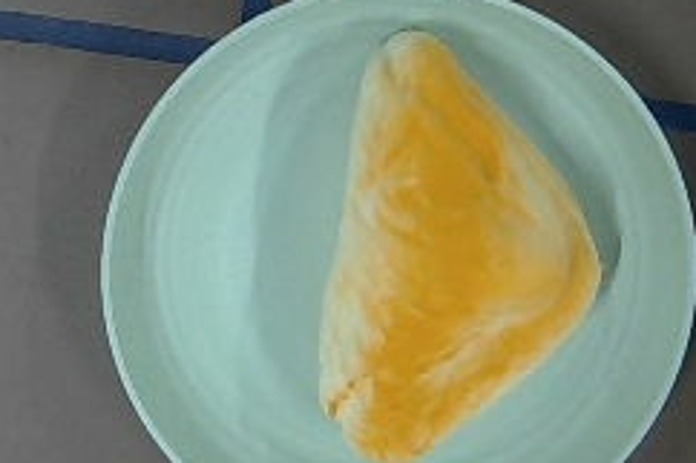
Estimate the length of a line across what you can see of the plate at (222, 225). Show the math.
True span: about 20.1 cm
Opposite edges: (104, 271), (694, 271)
Apparent span = 694 - 104 = 590 px
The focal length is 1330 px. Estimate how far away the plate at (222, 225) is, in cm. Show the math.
Distance from the camera = focal length * true span / apparent span = 1330 * 20.1 / 590 = 45.3 cm
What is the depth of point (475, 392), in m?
0.443
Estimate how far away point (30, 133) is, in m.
0.468
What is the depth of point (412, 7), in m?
0.448
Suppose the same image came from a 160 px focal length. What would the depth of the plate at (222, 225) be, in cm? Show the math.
Distance from the camera = focal length * true span / apparent span = 160 * 20.1 / 590 = 5.5 cm
